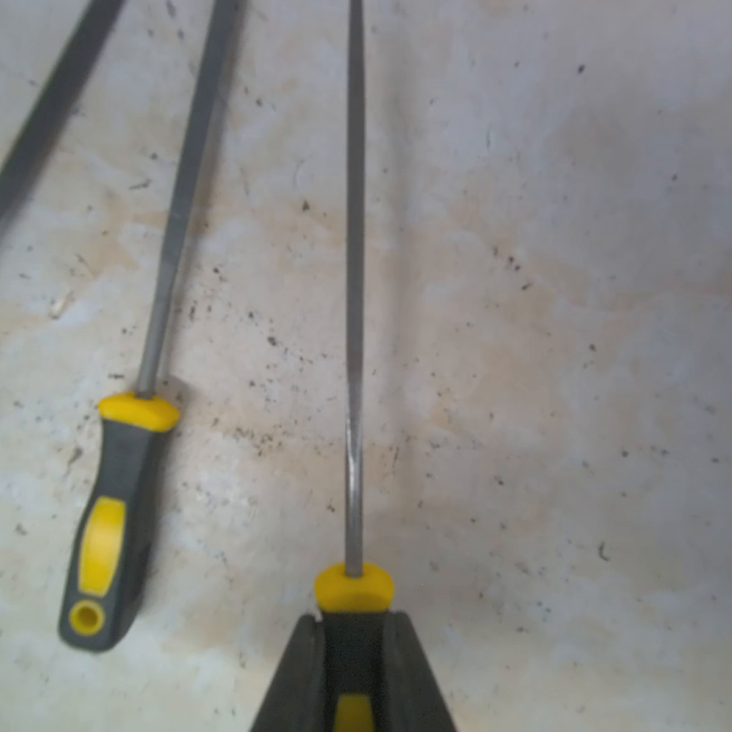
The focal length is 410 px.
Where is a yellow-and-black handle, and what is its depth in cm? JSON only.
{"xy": [115, 529], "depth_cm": 9.4}
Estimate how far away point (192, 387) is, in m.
0.102
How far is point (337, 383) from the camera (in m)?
0.103
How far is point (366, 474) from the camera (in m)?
0.106
